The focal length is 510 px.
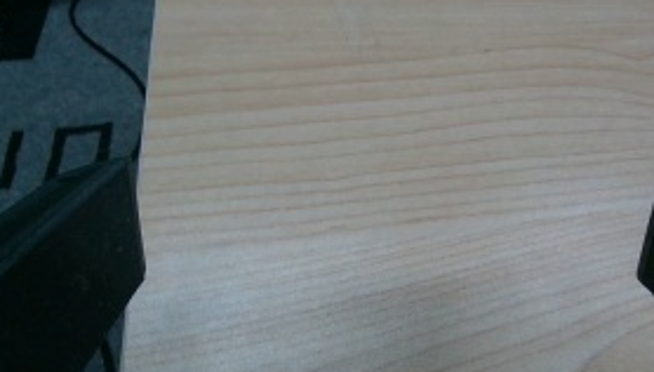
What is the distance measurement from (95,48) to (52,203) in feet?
4.638

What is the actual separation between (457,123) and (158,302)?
11.6 centimetres

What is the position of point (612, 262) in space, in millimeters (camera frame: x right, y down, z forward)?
(85, 23, 149)

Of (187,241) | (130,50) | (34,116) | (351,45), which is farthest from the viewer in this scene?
(130,50)

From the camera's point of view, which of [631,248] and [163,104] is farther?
[163,104]

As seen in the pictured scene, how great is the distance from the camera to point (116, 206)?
82mm

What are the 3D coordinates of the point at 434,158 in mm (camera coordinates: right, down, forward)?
(37, -9, 173)

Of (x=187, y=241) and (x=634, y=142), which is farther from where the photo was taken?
(x=634, y=142)

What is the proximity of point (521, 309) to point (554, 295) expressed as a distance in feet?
0.037

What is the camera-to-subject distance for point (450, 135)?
0.180 m

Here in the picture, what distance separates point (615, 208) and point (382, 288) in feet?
0.271

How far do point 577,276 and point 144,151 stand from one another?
14.0 cm

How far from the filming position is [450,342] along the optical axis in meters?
0.133

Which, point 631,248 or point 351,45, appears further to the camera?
point 351,45

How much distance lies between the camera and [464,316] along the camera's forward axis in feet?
0.451

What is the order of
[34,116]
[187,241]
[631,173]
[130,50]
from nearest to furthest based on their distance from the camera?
[187,241] < [631,173] < [34,116] < [130,50]

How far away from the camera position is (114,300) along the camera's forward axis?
8.2cm

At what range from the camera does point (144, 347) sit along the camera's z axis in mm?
130

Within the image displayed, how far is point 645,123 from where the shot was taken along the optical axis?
187mm

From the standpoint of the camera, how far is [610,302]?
0.141 metres

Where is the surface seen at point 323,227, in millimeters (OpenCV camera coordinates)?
(-1, 12, 154)

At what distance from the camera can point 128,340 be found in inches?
5.17

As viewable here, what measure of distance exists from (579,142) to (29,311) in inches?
6.89
